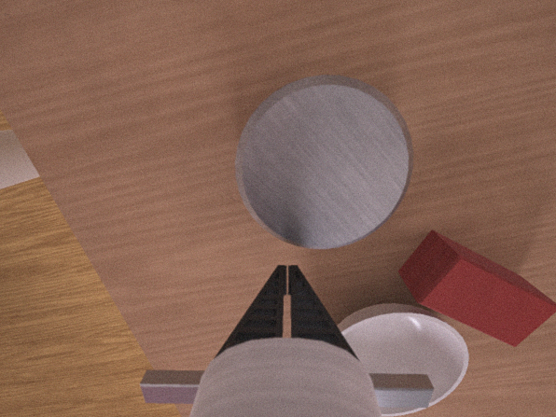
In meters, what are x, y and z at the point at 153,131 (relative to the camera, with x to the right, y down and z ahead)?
(-0.070, -0.044, 0.154)

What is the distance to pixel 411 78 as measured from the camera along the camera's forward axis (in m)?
0.14

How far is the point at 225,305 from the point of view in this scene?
0.660 feet

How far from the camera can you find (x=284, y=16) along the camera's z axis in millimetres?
130

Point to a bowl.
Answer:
[408,347]

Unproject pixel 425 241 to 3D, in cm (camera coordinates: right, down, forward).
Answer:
(9.6, 2.1, 16.9)

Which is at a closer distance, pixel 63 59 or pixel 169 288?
pixel 63 59

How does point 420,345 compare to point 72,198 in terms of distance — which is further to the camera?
point 420,345

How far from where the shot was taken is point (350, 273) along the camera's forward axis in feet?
0.61

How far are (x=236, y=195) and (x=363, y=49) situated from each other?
106mm

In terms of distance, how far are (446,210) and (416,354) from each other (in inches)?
4.67

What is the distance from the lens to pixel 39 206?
1022mm

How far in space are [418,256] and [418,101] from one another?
9.5cm

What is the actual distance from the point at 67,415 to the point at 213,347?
1.97 meters

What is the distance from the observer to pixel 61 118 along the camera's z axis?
0.504 feet

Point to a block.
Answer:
(475, 290)

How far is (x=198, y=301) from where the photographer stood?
0.20 metres

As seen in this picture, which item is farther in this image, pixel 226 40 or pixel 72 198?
pixel 72 198

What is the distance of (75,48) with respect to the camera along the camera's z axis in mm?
139

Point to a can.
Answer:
(324, 161)
